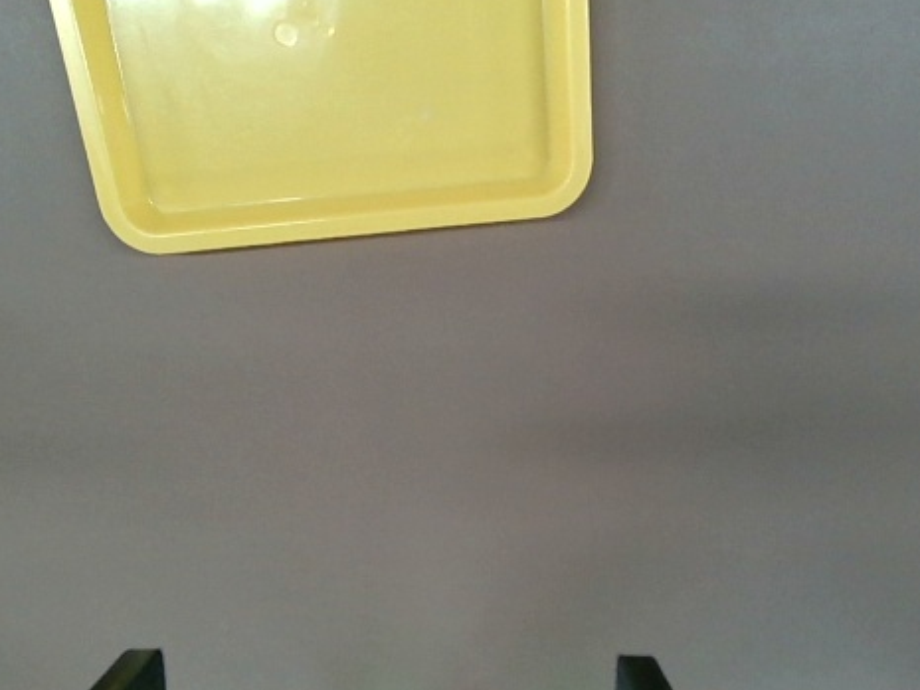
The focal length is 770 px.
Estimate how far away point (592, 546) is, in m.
0.65
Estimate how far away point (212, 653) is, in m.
0.68
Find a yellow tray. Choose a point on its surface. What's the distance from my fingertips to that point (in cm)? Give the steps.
Where the fingertips would meet: at (397, 669), depth ≈ 16.4 cm
Yellow tray: at (291, 76), depth ≈ 51.4 cm
Forward = object depth − fingertip depth = 51.4 − 16.4 = 35.0 cm
Right of the fingertips ≈ -9.5 cm
Down from the fingertips ≈ -27.2 cm
Total distance = √(forward² + right² + down²) = √(35.0² + (-9.5)² + (-27.2)²) = 45.3 cm
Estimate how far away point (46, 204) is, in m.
0.54
